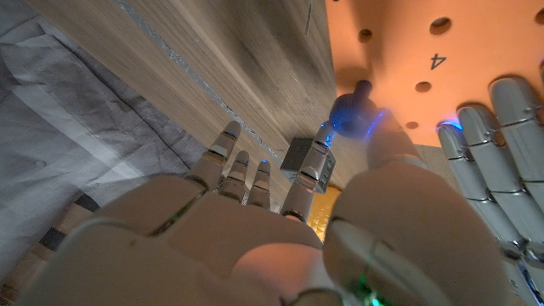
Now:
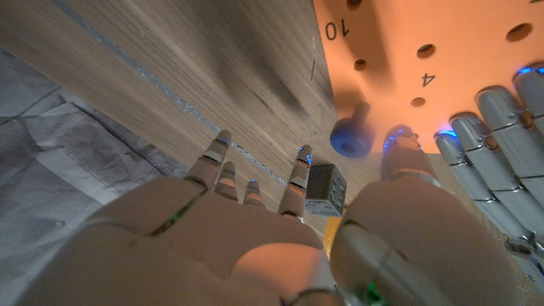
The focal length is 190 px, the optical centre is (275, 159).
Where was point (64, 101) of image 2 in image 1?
[43, 32]
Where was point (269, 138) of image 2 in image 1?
[260, 103]
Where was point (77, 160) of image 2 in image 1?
[59, 100]
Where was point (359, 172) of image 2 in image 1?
[348, 150]
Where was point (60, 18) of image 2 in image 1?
out of view
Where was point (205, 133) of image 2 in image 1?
[193, 89]
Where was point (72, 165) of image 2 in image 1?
[53, 105]
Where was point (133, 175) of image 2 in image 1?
[120, 125]
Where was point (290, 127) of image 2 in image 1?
[281, 91]
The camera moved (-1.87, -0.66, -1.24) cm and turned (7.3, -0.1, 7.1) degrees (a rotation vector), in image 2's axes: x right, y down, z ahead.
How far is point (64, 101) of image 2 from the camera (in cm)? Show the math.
Match in image 1: (43, 32)
Lens distortion: small, but non-square pixels can throw off triangulation
Depth: about 37.0 cm
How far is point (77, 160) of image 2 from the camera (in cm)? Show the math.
Match in image 1: (59, 100)
Lens distortion: small
With the camera's turn undone = (59, 100) rotated by (-7.3, 0.1, -7.1) degrees = (60, 152)
Parallax in x = 60 - 77 = -17 px
Pixels from centre = 60 - 275 = -215 px
Depth = (focal length * move right - pixels from centre * move ahead) / parallax = (190 * (-1.87) - (-215) * (-1.24)) / (-17) = (-355.3 - 266.6) / (-17) = -621.9 / (-17) = 36.6 cm
